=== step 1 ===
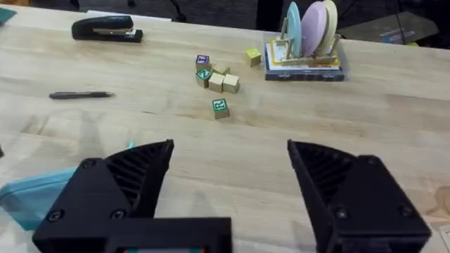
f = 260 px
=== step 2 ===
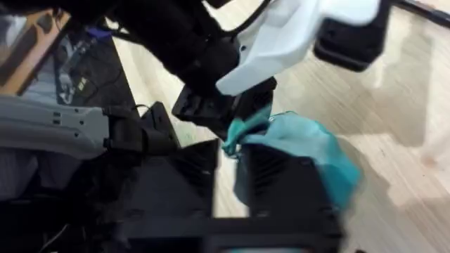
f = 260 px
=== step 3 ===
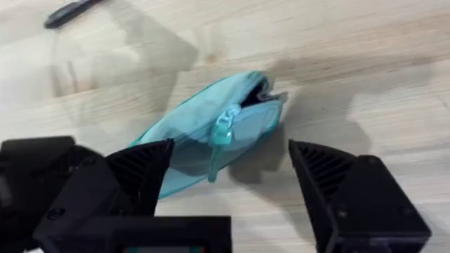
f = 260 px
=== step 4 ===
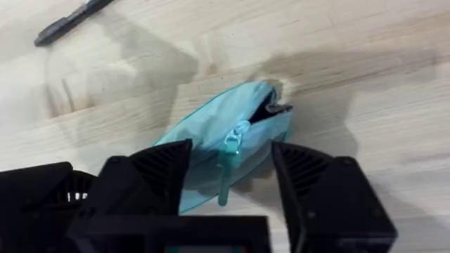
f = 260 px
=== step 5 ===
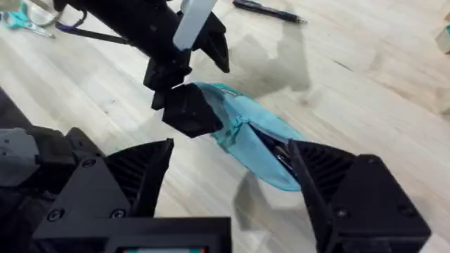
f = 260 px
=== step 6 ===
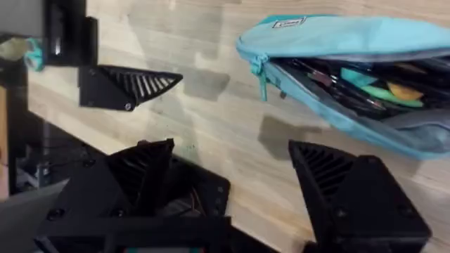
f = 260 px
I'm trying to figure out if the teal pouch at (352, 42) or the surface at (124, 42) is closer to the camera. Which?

the teal pouch at (352, 42)

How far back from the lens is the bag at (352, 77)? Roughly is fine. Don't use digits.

two hundred fifty-six millimetres

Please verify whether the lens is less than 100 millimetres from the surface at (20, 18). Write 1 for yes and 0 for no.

0

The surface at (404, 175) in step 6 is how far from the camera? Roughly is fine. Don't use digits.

two hundred eighty-two millimetres

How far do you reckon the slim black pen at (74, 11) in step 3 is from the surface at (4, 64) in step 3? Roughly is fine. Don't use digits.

one hundred fifty-one millimetres

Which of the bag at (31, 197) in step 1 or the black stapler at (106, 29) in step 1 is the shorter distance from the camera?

the bag

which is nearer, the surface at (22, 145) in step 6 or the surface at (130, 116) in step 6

the surface at (130, 116) in step 6

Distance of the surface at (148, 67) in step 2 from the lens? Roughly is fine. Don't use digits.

five hundred ninety-five millimetres

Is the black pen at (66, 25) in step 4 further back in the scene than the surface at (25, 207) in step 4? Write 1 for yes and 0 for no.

1

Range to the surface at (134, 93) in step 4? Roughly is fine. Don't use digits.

three hundred eighteen millimetres

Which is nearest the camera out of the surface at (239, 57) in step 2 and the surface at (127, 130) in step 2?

the surface at (239, 57) in step 2

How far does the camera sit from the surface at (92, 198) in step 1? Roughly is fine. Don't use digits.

one hundred sixteen millimetres

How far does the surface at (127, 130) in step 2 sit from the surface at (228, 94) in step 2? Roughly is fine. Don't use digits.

two hundred forty-two millimetres

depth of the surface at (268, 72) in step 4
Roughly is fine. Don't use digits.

two hundred seventy-seven millimetres

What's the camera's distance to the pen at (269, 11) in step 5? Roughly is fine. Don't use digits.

four hundred sixty-seven millimetres

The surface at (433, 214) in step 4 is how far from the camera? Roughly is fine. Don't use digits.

two hundred fifty-five millimetres

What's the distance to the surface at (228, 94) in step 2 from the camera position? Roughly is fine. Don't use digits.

one hundred ninety-nine millimetres

